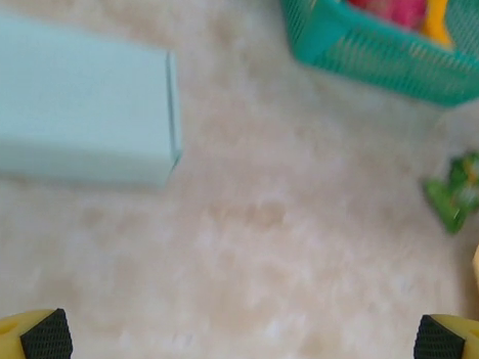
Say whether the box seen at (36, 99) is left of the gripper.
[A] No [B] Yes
[B]
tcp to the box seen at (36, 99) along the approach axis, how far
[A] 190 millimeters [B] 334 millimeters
[A]
